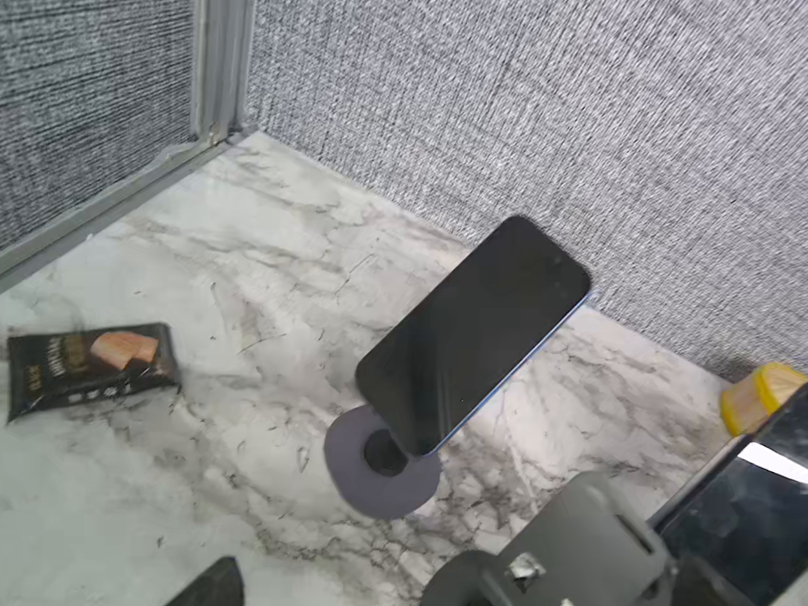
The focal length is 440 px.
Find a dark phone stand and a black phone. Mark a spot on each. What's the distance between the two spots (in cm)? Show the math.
Dark phone stand: pixel (382, 480), depth ≈ 29.3 cm
Black phone: pixel (491, 313), depth ≈ 25.7 cm
Gap in the image plane ≈ 12.5 cm
Depth gap = 29.3 − 25.7 = 3.6 cm
Total distance = √(gap in the image plane² + depth gap²) = √(12.5² + 3.6²) = 13.0 cm
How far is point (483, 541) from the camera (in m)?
0.30
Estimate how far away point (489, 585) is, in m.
0.21
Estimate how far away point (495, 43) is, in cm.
46.3
